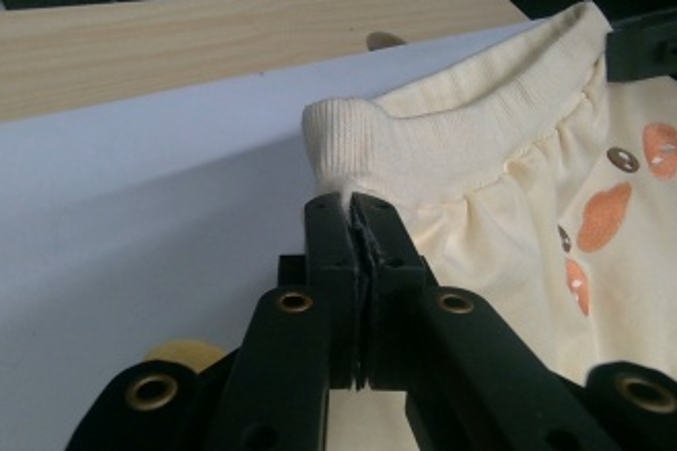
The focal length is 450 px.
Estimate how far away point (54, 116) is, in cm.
19.9
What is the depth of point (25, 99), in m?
0.22
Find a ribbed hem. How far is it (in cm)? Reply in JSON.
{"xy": [414, 147], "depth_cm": 15.5}
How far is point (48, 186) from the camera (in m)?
0.18
